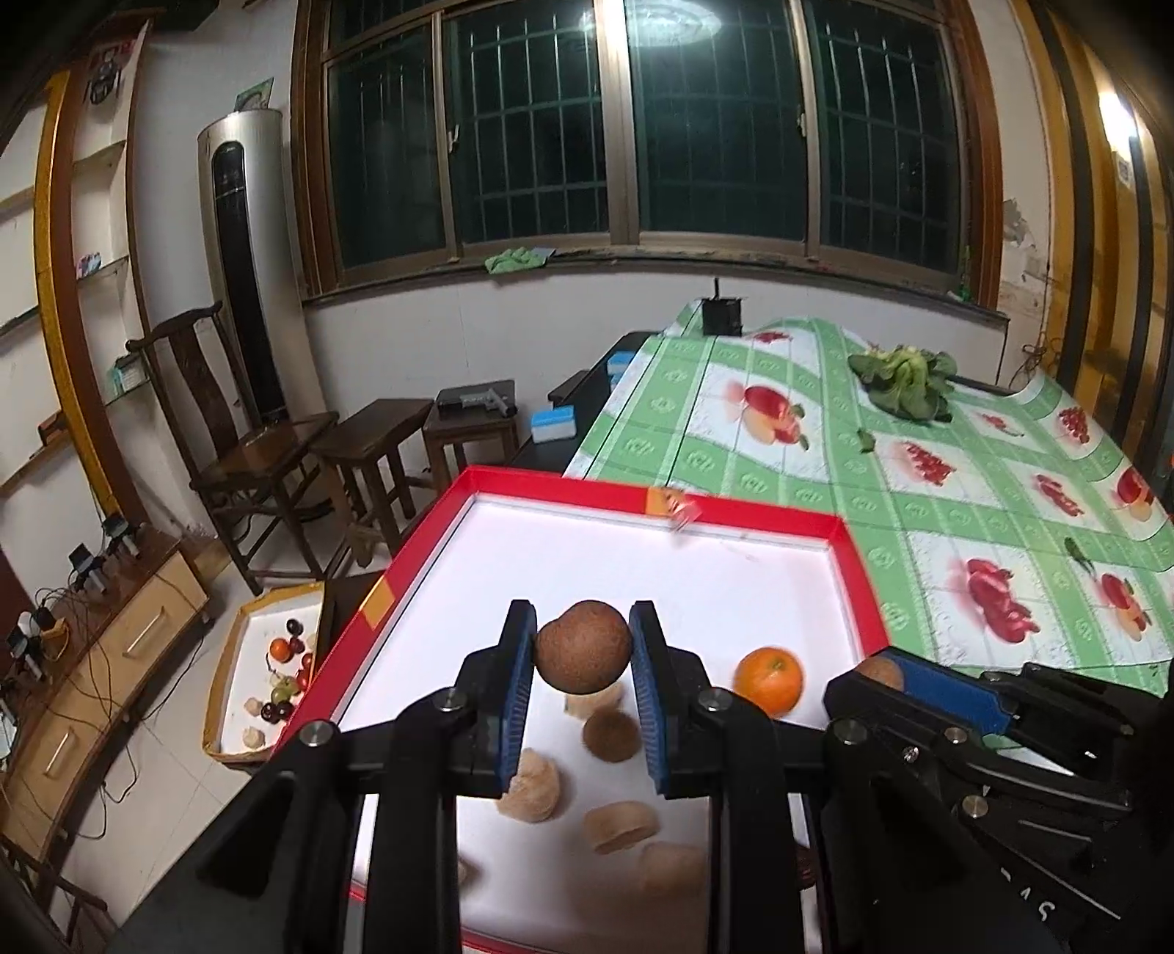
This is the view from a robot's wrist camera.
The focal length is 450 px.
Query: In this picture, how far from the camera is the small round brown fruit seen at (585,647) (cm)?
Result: Approximately 10.1 centimetres.
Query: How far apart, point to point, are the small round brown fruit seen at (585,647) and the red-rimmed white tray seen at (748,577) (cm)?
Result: It comes to 18.5 centimetres.
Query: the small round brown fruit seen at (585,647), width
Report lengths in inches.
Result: I'd put it at 1.0 inches.
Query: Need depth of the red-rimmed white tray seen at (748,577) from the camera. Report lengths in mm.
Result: Estimated at 257 millimetres.
